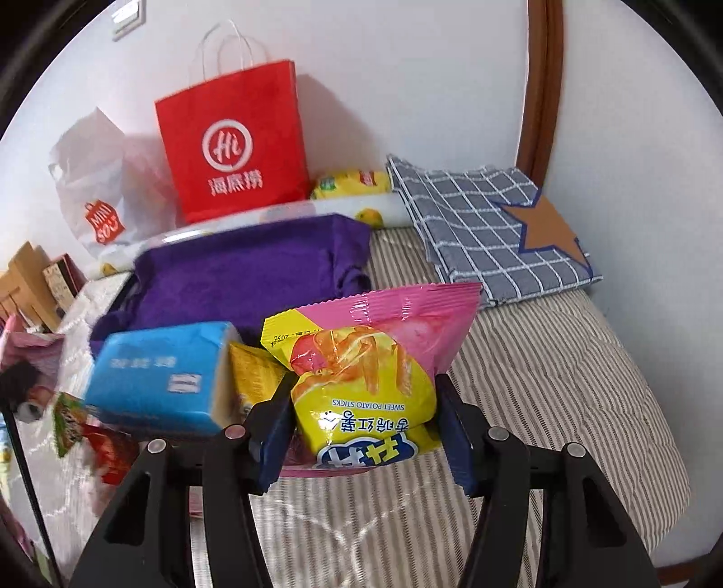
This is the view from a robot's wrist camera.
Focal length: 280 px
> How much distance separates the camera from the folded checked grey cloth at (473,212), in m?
0.372 metres
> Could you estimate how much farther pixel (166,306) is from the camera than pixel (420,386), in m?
0.202 metres
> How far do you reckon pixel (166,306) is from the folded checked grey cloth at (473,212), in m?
0.446 metres
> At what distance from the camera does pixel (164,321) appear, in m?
0.275 metres
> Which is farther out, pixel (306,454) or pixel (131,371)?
pixel (131,371)
